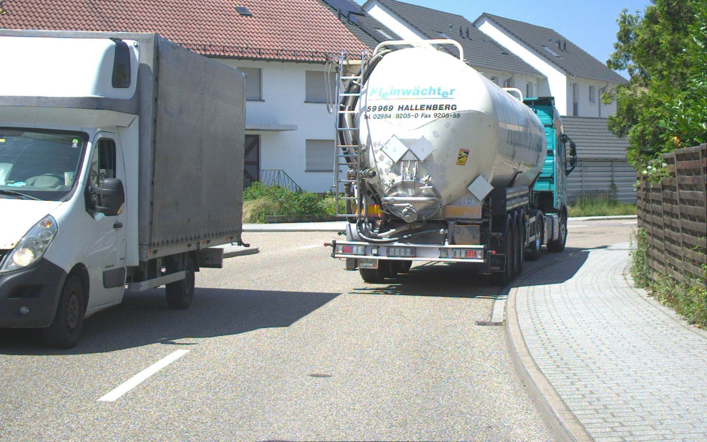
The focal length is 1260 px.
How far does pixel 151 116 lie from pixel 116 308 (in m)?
2.12

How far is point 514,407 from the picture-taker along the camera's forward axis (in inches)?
364

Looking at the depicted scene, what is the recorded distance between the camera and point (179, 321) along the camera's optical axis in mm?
14760

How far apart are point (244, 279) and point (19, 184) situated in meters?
9.20

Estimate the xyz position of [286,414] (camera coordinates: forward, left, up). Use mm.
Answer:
(8889, 455, -1385)

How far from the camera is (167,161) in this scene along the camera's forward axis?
45.4 feet

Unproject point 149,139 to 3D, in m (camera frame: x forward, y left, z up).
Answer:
(13.65, 2.18, 0.83)

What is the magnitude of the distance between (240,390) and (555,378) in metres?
2.52

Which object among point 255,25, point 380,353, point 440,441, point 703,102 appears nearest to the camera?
point 440,441

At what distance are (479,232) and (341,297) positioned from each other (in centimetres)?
225

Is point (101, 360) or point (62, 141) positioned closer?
point (101, 360)

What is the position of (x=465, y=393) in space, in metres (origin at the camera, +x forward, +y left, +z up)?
(9.96, -0.91, -1.39)

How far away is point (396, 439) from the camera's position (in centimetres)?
809

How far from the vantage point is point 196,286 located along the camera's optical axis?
53.1ft

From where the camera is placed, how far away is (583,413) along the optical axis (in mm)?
8362

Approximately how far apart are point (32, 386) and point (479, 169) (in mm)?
10292

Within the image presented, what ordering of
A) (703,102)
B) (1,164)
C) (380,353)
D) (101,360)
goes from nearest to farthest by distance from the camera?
(101,360) → (380,353) → (1,164) → (703,102)

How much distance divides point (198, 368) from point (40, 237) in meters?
2.02

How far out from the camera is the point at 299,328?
1441 centimetres

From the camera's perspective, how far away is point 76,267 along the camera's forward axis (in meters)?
11.8

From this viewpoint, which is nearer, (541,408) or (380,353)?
(541,408)

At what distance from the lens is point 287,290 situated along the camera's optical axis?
1942 cm

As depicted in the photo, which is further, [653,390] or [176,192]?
[176,192]
